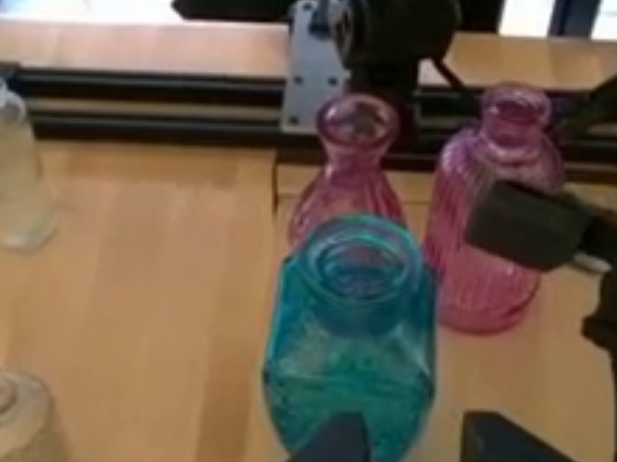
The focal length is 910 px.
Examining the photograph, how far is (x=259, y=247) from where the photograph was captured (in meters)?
0.70

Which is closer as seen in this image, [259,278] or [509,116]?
[509,116]

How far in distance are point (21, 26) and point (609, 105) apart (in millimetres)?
550

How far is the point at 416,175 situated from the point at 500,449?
654 mm

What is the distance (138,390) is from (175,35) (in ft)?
1.31

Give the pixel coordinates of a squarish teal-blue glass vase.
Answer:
(346, 340)

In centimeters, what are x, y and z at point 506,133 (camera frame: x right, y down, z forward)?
(8.7, -4.3, 40.3)

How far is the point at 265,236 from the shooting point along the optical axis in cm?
71.3

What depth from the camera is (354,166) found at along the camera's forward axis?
16.37 inches

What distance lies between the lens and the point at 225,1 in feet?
7.46

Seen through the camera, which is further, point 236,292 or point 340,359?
point 236,292

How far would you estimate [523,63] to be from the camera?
85.4 centimetres

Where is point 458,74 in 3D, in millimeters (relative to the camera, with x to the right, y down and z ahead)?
(137, -142, 835)

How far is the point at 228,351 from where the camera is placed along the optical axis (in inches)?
25.06

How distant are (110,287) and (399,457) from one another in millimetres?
355

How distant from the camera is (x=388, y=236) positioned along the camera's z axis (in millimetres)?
343

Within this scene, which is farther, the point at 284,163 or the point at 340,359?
the point at 284,163

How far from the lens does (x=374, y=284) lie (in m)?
0.33
